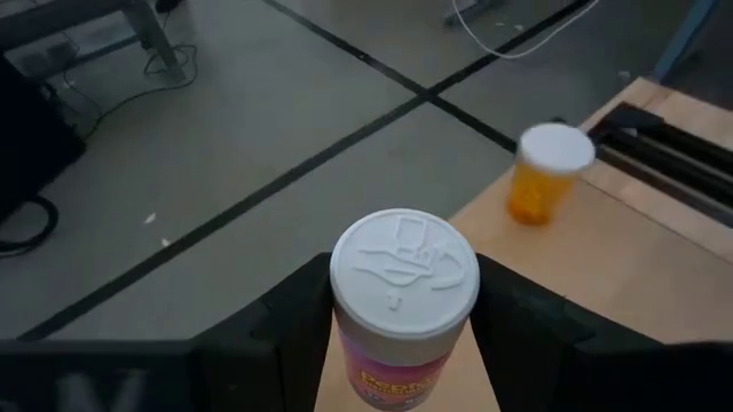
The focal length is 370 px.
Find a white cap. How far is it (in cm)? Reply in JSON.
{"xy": [556, 147], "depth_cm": 24.2}
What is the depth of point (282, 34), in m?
2.498
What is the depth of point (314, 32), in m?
2.481
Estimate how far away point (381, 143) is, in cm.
178.1
